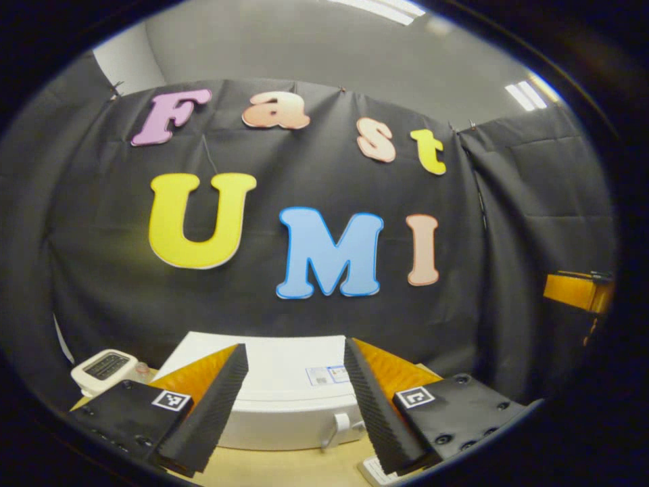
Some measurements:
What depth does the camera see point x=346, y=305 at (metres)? roughly 0.700 m
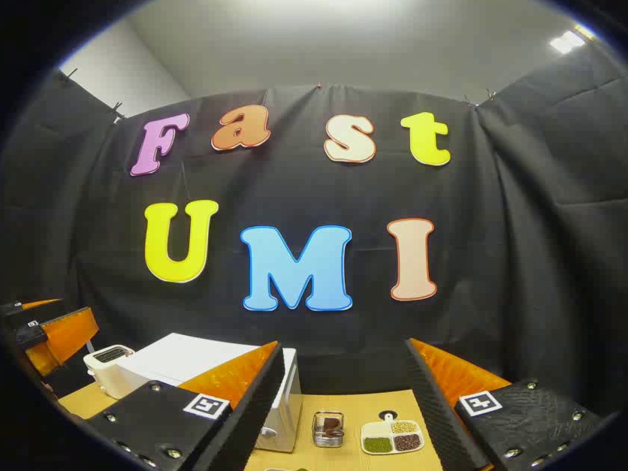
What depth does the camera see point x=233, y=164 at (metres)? roughly 0.777 m
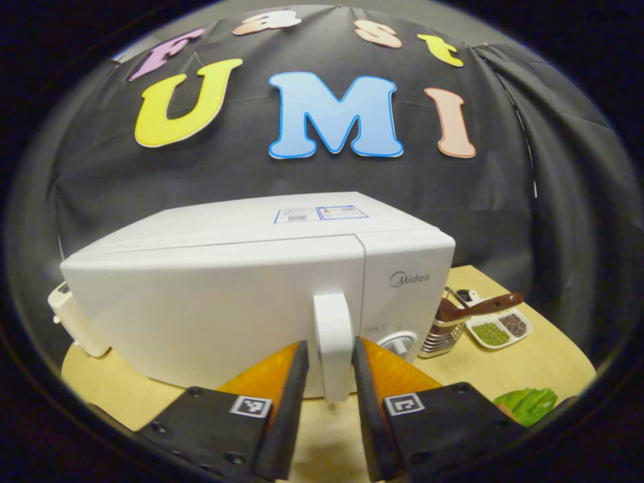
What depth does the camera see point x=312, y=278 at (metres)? roughly 0.128 m
